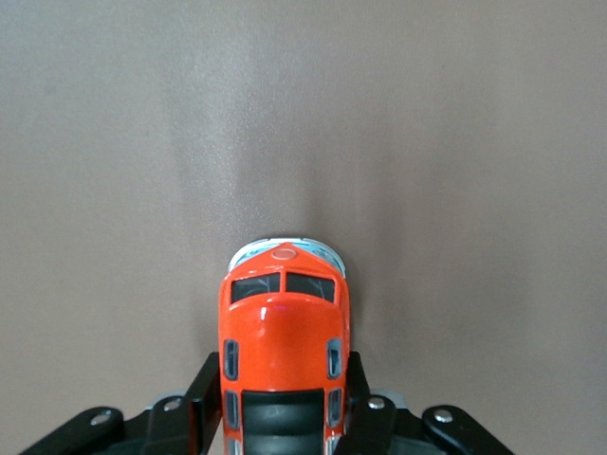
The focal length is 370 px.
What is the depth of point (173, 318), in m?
0.17
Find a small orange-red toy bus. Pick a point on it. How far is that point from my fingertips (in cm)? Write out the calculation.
Where the fingertips would meet: at (283, 370), depth ≈ 16.4 cm
Small orange-red toy bus: at (283, 293), depth ≈ 12.1 cm
Ahead = object depth − fingertip depth = 12.1 − 16.4 = -4.3 cm
Right of the fingertips ≈ 0.3 cm
Down from the fingertips ≈ -4.2 cm
Total distance = √(ahead² + right² + down²) = √((-4.3)² + 0.3² + (-4.2)²) = 6.0 cm
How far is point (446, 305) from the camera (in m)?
0.17
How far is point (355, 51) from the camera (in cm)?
15.4
